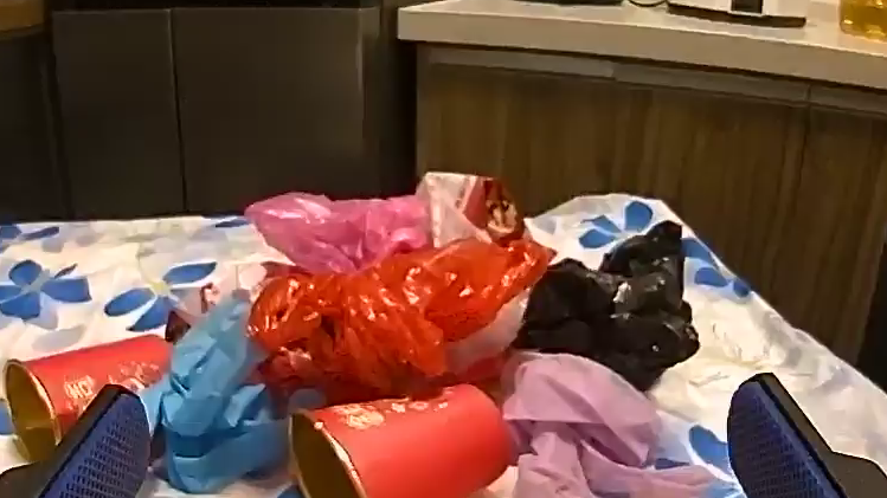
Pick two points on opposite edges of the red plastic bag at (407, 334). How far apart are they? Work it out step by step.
Real size: about 6.6 cm
Endpoints: (394, 255), (417, 392)
Size in the image = sqrt((417 - 394)^2 + (392 - 255)^2) = 139 px
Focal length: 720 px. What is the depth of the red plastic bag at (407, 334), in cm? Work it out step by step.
Distance = focal length * real size / size in the image = 720 * 6.6 / 139 = 34.2 cm
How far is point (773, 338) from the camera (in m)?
0.478
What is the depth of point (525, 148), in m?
1.125
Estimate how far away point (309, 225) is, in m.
0.404
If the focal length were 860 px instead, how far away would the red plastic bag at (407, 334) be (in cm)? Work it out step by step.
Distance = focal length * real size / size in the image = 860 * 6.6 / 139 = 40.8 cm
